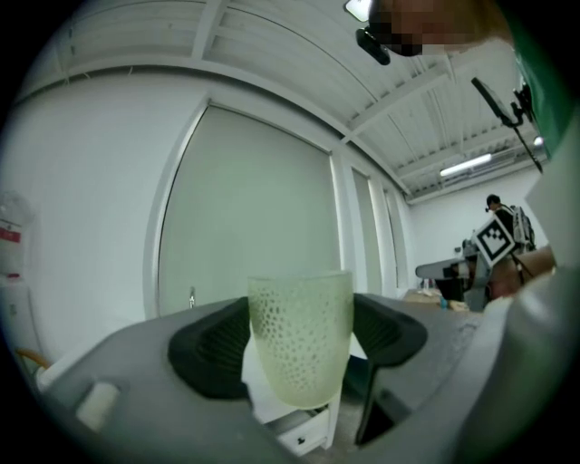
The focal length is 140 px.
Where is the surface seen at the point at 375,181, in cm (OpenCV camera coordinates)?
(162.5, -97.0, 235.6)

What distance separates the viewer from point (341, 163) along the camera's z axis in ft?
5.637

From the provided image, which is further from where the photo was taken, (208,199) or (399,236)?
(399,236)

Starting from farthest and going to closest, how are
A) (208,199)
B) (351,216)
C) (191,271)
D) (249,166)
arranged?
(351,216) > (249,166) > (208,199) > (191,271)

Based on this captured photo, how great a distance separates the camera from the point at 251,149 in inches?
45.75

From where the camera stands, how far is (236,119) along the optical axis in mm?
1131

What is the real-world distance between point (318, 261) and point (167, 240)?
1252mm

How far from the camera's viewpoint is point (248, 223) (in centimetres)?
102.1

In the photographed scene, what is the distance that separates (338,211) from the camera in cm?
164.5

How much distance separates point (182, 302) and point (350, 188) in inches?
80.14

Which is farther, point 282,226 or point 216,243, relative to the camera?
point 282,226

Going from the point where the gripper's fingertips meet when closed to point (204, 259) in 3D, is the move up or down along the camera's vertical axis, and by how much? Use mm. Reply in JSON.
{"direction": "down", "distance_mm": 136}

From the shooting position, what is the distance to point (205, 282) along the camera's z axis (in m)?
0.775

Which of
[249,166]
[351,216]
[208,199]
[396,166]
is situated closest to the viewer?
[208,199]

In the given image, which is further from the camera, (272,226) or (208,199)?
(272,226)

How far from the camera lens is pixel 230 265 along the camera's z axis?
88.8 centimetres

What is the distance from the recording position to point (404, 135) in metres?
1.678

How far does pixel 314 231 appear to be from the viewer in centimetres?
136.5

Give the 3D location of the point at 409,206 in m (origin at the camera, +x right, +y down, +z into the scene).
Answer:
(3.710, -0.796, 3.548)

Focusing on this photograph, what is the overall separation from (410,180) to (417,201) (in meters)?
0.965

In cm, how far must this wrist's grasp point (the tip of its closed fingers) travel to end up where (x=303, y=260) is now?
113.4

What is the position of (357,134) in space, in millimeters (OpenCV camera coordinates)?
(951, -1419, 1650)

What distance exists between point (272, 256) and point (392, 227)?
3.032 metres

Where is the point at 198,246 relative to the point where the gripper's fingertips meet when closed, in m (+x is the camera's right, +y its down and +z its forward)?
(-0.630, 0.052, 0.691)

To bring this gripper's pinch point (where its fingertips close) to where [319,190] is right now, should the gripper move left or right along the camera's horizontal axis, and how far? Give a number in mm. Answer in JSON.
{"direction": "right", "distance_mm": 305}

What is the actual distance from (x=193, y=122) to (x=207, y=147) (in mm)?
305

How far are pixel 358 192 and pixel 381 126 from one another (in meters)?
1.162
